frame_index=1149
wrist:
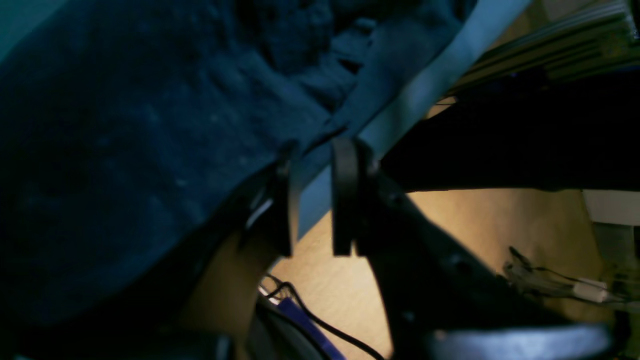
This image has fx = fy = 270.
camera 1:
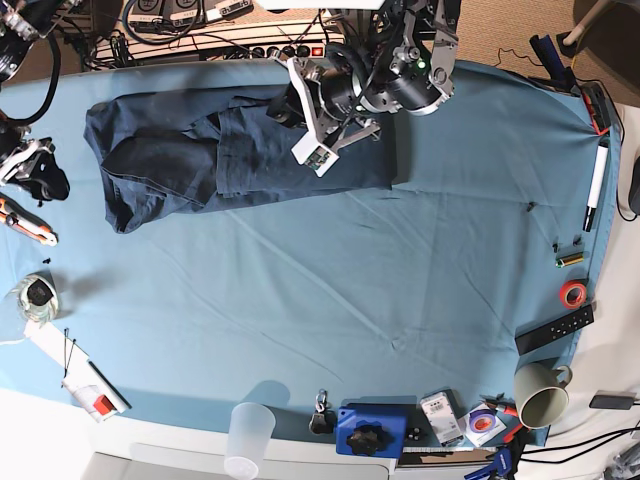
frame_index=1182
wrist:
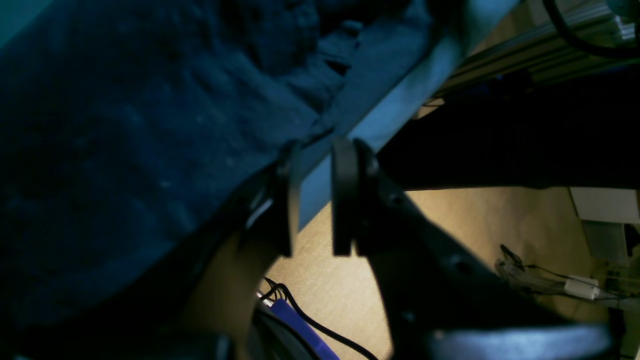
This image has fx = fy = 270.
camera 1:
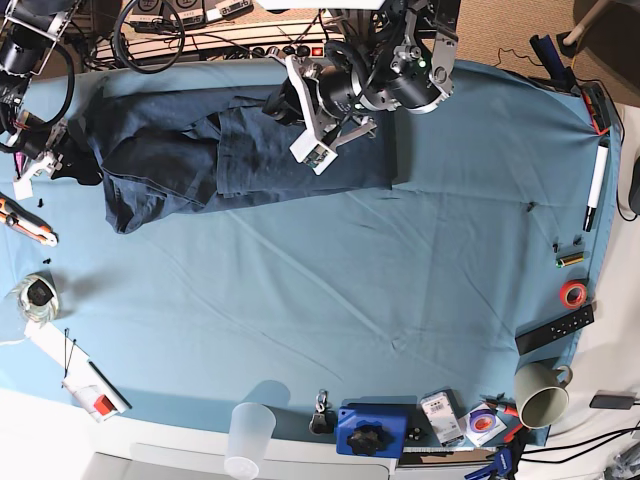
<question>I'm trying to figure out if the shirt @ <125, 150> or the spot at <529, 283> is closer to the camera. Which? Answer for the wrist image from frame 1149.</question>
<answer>The shirt @ <125, 150>, by the look of it.</answer>
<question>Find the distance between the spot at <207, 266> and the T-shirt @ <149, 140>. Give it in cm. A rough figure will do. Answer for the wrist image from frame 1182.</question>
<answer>Estimated: 10 cm.</answer>
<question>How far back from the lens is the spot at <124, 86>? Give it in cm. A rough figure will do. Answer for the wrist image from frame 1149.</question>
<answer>It's 12 cm away.</answer>
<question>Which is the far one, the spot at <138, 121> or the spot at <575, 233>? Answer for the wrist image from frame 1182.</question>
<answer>I think the spot at <575, 233>.</answer>
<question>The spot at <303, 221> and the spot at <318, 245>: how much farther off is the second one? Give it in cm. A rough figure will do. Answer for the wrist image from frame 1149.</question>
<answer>Around 83 cm deeper.</answer>
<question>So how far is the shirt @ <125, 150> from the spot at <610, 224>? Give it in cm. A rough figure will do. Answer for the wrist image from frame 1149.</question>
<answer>They're about 311 cm apart.</answer>
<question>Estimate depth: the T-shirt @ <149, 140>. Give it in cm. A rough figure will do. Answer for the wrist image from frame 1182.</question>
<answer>It's about 13 cm away.</answer>
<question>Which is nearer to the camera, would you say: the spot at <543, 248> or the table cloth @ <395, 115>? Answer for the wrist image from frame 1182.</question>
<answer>It looks like the table cloth @ <395, 115> is nearer.</answer>
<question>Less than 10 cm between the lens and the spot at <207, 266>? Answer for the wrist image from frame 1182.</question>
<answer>yes</answer>
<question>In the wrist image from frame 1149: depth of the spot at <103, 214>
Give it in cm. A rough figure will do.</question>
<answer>Its depth is about 13 cm.</answer>
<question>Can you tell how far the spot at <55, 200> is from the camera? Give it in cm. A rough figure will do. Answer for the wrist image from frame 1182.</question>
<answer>Approximately 12 cm.</answer>
